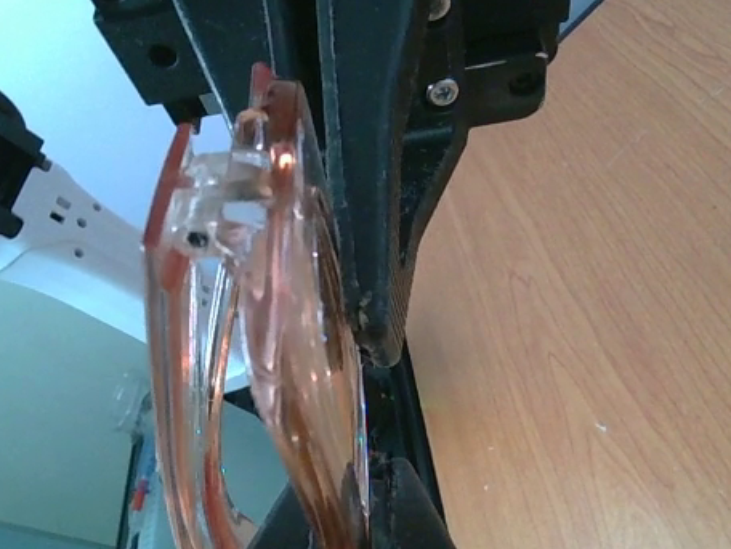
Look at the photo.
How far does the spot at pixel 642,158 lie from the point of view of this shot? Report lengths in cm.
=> 45.1 centimetres
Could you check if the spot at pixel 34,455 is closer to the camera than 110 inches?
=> Yes
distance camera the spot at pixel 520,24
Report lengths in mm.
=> 139 millimetres
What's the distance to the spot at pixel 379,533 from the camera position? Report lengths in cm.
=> 6.9 centimetres
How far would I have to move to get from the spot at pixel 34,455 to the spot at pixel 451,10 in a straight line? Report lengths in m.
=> 1.315 metres
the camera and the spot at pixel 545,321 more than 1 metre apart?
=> No
